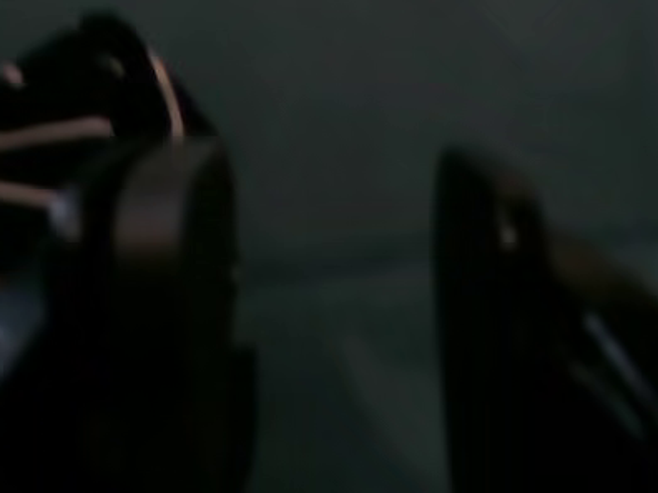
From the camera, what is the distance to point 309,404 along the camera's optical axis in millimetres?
282

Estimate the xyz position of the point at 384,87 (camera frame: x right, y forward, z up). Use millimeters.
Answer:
(19, 312, 54)

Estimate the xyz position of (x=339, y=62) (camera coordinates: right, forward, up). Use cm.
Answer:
(0.4, 31.6, 6.4)

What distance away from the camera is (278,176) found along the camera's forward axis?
0.304 meters

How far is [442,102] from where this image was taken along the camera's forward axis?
1.015 feet

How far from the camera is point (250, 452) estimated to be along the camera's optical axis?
0.915 ft

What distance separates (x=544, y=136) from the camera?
0.997 ft

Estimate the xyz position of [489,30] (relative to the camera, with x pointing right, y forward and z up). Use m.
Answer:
(0.055, 0.317, 0.075)

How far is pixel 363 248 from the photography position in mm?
296

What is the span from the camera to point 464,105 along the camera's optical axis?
12.16 inches

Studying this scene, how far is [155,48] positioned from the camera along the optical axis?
32.0cm

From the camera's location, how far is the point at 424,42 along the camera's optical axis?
31.6 centimetres

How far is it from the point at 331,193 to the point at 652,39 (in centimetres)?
12.2
